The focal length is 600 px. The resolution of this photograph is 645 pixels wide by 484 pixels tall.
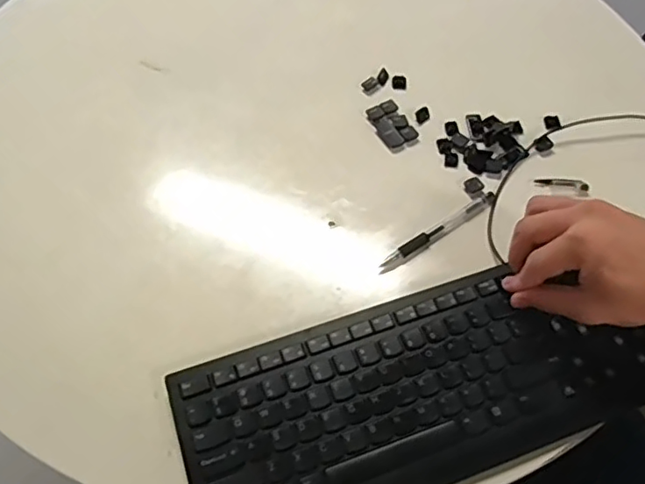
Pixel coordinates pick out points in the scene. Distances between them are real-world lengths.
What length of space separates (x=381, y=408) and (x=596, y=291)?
175 millimetres

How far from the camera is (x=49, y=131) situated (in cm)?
63.1

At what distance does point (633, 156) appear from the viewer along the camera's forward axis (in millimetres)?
585

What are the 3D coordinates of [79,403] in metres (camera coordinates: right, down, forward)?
(-0.181, 0.121, 0.459)

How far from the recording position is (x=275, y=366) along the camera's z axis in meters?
0.455

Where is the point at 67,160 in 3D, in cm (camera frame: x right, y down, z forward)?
(-24.9, -8.0, 60.9)

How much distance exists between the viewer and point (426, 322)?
472 mm

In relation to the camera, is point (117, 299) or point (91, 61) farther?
point (91, 61)

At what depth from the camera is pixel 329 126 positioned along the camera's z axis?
1.989 feet

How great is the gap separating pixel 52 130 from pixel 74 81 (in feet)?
0.219

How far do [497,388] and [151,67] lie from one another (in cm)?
48.5

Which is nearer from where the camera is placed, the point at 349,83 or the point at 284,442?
the point at 284,442

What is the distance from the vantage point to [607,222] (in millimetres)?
408

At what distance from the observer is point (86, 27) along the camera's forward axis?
0.701 m

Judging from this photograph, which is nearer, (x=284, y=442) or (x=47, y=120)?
(x=284, y=442)

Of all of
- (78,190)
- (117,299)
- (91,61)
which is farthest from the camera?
(91,61)

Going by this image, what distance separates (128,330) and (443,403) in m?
0.260

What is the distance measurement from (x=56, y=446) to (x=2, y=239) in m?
0.215

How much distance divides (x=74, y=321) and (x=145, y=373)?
8.1cm

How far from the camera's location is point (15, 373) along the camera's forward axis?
18.63 inches

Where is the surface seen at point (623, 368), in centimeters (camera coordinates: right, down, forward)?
(23.9, 10.1, 45.8)

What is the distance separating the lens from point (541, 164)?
57.7 cm

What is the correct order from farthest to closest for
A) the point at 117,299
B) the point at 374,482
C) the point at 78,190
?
the point at 78,190
the point at 117,299
the point at 374,482
